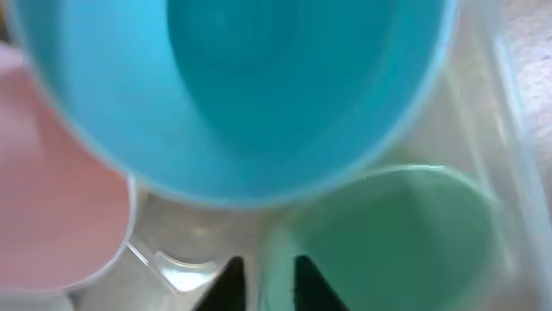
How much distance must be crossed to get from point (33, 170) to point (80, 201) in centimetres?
1.6

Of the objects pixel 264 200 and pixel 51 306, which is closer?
pixel 264 200

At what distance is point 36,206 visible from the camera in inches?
3.78

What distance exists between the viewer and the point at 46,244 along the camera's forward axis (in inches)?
3.87

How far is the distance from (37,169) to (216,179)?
61 millimetres

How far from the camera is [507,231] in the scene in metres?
0.20

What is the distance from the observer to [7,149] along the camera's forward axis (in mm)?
90

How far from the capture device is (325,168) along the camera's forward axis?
7.3 centimetres

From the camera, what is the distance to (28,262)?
9.8 cm

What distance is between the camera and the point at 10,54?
0.260 feet

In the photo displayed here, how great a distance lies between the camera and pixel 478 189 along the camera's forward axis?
0.615ft

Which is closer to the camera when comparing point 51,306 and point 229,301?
point 229,301

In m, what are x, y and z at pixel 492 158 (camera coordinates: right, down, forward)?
(0.126, 0.002, 0.183)

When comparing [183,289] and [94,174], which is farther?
[183,289]

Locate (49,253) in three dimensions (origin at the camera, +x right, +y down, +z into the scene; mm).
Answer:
(-72, 31, 99)

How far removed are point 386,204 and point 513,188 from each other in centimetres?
7.8

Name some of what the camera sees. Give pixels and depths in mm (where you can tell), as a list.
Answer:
- blue cup (243, 71)
- green cup (401, 247): 194 mm
- pink cup (27, 199): 95 mm

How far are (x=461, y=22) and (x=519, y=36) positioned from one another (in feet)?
0.10
